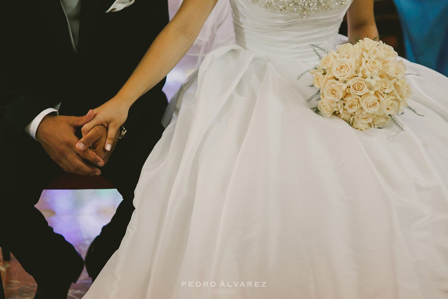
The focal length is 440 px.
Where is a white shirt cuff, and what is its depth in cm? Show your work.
Location: (37, 122)
Opposite edges: (27, 133), (51, 108)
Size in pixels = √((51 − 27)² + (133 − 108)²) = 35 px
Physical size ≈ 7.8 cm
Distance from the camera = focal length × physical size ÷ size in pixels = 440 × 7.8 ÷ 35 = 98.1 cm
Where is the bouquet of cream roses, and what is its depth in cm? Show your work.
Location: (361, 84)
Opposite edges: (304, 72), (410, 96)
Size in pixels = √((410 − 304)² + (96 − 72)²) = 109 px
Physical size ≈ 22.2 cm
Distance from the camera = focal length × physical size ÷ size in pixels = 440 × 22.2 ÷ 109 = 89.6 cm
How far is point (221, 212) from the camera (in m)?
0.800
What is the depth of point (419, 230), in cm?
78.4
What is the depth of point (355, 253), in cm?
77.2
